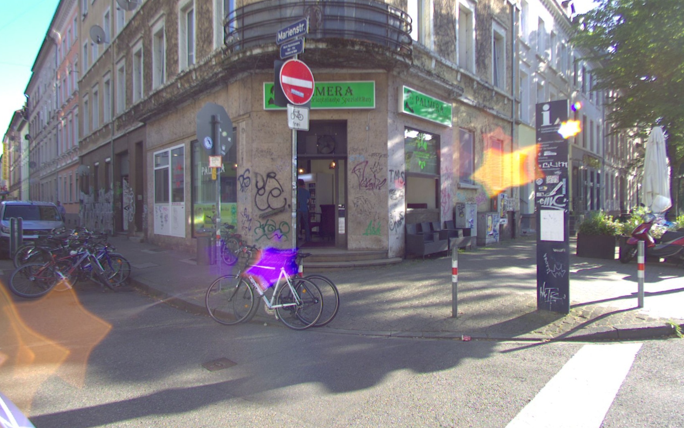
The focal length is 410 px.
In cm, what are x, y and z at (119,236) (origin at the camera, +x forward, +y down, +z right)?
(1824, 94, -989)

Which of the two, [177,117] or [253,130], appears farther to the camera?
[177,117]

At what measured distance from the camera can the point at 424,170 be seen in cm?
1162

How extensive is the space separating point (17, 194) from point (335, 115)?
222ft

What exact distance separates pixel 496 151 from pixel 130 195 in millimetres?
14511

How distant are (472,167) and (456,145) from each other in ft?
4.86

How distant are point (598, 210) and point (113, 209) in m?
29.6

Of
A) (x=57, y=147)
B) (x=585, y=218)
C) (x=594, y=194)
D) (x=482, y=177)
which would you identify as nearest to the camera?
(x=482, y=177)

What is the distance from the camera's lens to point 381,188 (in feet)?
30.5

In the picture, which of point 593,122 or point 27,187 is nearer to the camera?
point 593,122

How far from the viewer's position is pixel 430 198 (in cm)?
1149

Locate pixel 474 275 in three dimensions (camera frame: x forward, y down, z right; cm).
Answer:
(816, 116, 260)

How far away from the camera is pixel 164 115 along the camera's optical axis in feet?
44.0

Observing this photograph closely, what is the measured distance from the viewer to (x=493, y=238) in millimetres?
13287

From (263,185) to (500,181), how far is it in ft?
31.3

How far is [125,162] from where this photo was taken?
60.2 feet

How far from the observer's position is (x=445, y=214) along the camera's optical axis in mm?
11451

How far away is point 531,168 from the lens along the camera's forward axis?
58.3ft

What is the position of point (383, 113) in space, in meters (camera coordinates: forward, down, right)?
(9.31, -2.20, 0.93)

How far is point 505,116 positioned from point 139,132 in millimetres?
13863

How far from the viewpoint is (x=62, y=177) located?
2990 centimetres

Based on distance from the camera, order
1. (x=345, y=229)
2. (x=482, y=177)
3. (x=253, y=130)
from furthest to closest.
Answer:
(x=482, y=177)
(x=345, y=229)
(x=253, y=130)
